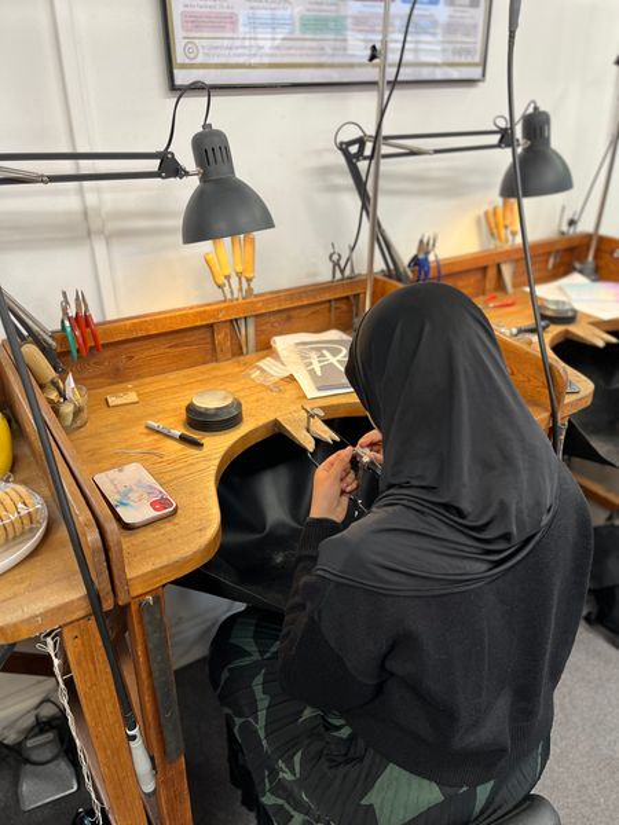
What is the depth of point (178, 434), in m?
1.214
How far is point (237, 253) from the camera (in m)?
1.457
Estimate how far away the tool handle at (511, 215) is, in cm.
195.2
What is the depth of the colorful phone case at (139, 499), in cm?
101.4
